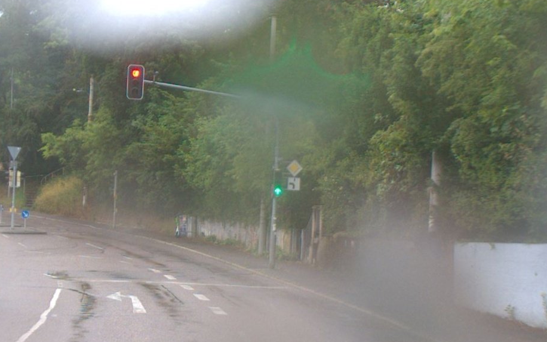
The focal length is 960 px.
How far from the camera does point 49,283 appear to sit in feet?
86.4

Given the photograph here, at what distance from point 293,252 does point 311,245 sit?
2.27 metres

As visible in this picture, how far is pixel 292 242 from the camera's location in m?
37.1

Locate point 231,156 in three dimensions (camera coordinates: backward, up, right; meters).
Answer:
(-42.15, 0.63, -1.81)

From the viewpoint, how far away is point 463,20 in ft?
56.3

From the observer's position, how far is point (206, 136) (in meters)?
44.6

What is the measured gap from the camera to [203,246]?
155 ft

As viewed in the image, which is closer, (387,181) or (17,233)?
(387,181)

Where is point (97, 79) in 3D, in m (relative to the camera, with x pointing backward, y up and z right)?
(-60.57, 5.54, -11.09)

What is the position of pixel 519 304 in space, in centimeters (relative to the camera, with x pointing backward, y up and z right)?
(-1876, -243, 468)

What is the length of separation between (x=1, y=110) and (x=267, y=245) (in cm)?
4100

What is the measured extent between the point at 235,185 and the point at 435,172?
2192cm

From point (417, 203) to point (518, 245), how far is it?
6609 millimetres

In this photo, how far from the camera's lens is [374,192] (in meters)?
29.6

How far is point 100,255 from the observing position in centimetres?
4014

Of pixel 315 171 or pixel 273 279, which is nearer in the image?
pixel 273 279

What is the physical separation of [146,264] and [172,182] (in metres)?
14.8

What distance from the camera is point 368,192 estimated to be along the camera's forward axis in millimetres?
29636

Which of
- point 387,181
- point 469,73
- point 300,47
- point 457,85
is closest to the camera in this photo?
point 457,85

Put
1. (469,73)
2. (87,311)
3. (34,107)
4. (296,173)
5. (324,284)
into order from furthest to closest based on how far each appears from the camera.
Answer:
1. (34,107)
2. (296,173)
3. (324,284)
4. (469,73)
5. (87,311)

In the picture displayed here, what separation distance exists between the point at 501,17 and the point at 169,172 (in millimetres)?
32688

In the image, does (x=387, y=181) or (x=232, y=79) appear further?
(x=232, y=79)

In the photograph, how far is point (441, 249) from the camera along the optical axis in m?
22.6
